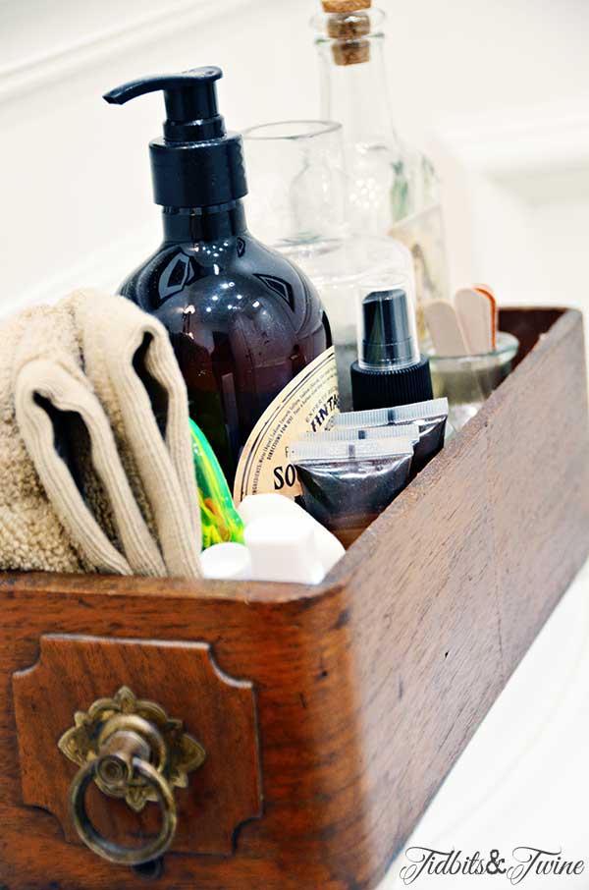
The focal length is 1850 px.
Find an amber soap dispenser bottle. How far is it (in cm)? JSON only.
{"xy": [225, 285], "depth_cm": 70.4}
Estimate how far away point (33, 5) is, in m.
0.863
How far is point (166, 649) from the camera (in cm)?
63.3
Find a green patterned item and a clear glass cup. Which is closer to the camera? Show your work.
Green patterned item: pixel (214, 495), depth ~ 68.5 cm
Clear glass cup: pixel (318, 225), depth ~ 82.4 cm
Depths: 68.5 < 82.4
Closer: green patterned item
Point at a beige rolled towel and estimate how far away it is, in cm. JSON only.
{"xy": [143, 417], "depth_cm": 62.9}
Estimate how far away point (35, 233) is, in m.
0.880
